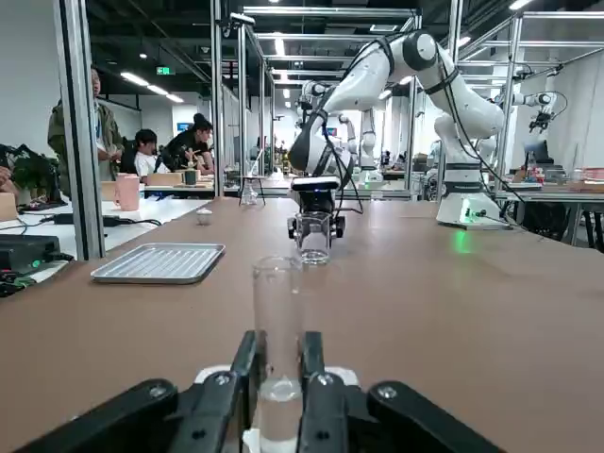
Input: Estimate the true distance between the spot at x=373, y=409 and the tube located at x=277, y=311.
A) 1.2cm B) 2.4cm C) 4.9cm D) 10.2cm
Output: C
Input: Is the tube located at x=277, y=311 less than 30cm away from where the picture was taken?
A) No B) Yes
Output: B
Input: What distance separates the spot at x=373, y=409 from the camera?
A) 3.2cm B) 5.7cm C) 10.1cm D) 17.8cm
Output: C
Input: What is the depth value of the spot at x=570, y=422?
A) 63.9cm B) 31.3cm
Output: B
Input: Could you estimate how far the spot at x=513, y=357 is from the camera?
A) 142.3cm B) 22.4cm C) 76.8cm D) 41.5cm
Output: D
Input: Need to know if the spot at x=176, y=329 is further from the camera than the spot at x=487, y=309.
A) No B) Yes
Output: A
